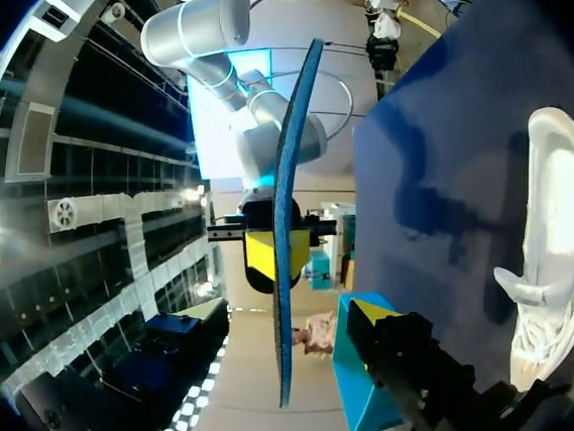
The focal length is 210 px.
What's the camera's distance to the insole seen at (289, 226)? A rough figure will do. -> 4 inches.
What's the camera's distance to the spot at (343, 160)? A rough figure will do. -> 82 inches.
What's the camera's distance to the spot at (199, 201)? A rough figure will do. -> 246 inches.
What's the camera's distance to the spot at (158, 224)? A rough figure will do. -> 177 inches.
